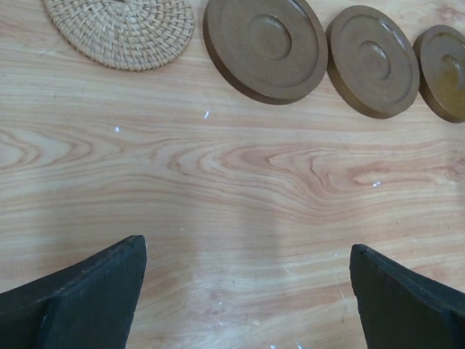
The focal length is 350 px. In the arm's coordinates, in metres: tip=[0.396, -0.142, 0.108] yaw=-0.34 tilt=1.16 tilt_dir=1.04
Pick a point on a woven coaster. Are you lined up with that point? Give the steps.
Woven coaster: pixel (136, 29)
Going straight down, the gripper lands at: (189, 263)
Gap right in the picture ≈ -0.052 m
Gap up in the picture ≈ 0.156 m
Picture right, in the arm's axes = (cos(yaw), sin(yaw)) = (cos(-0.34), sin(-0.34)) = (0.943, -0.333)
Picture up, in the arm's axes = (-sin(yaw), cos(yaw)) = (0.333, 0.943)
Move = gap right · picture right + gap up · picture up = -0.052 · (0.943, -0.333) + 0.156 · (0.333, 0.943) = (0.003, 0.164) m
Goal = tip + move = (0.396, -0.142) + (0.003, 0.164) = (0.399, 0.022) m
Distance to move = √(0.003² + 0.164²) = 0.164 m
Lined up (within 0.02 m)? 0.164 ≥ 0.02, so no
